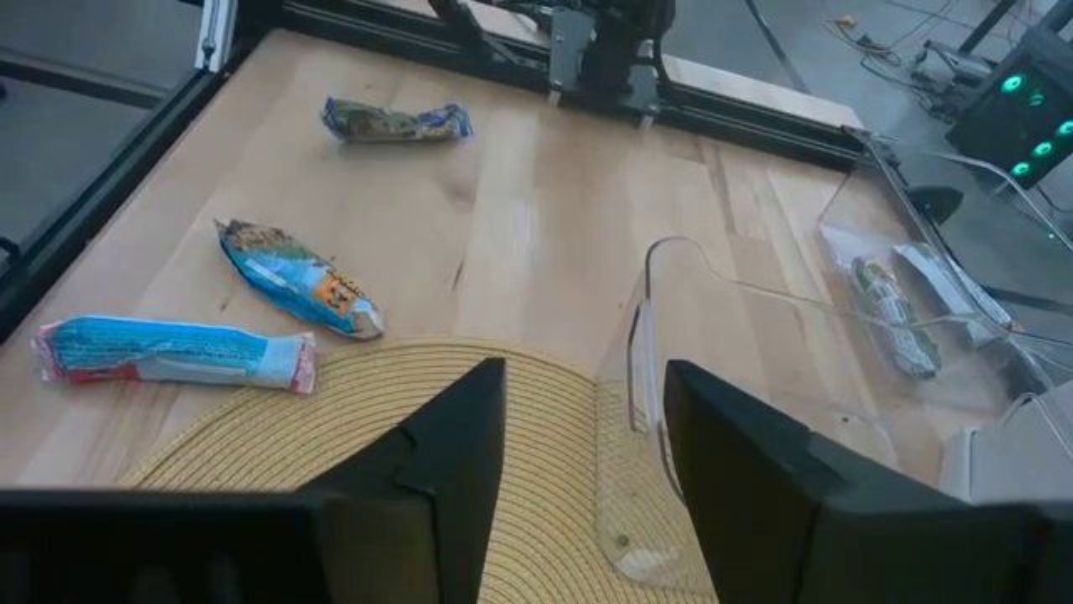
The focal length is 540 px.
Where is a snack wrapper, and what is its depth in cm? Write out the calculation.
Pixel: (285, 270)
Edge pixels: (216, 225), (379, 334)
Size in pixels = sqrt((379 - 216)**2 + (334 - 225)**2) = 196 px
True size ~ 12.9 cm
Distance = focal length * true size / size in pixels = 540 * 12.9 / 196 = 35.5 cm
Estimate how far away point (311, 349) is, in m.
0.314
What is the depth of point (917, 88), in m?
3.595
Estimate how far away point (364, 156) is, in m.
0.455
